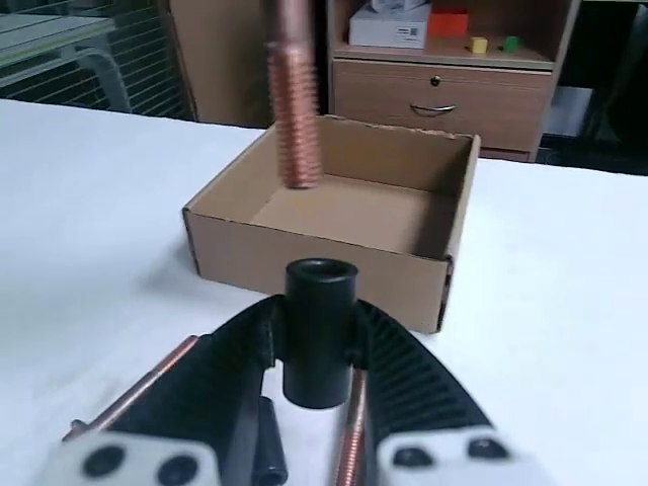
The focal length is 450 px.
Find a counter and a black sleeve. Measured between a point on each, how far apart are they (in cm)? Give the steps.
Counter: at (91, 201), depth ~ 36.7 cm
Black sleeve: at (320, 340), depth ~ 12.5 cm
Offset in the image plane ~ 19.9 cm
Depth offset = 36.7 - 12.5 = 24.2 cm
Distance = sqrt(offset in the image plane**2 + depth offset**2) = sqrt(19.9**2 + 24.2**2) = 31.3 cm
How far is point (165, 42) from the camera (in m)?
1.04
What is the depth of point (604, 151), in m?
1.88
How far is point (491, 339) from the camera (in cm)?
25.1
